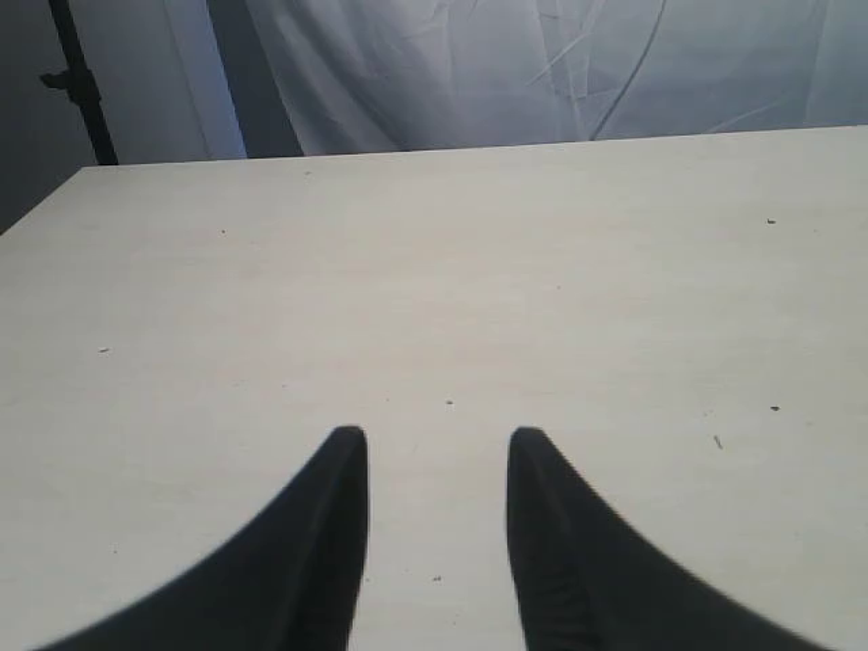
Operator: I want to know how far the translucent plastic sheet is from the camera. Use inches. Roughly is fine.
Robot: 31 in
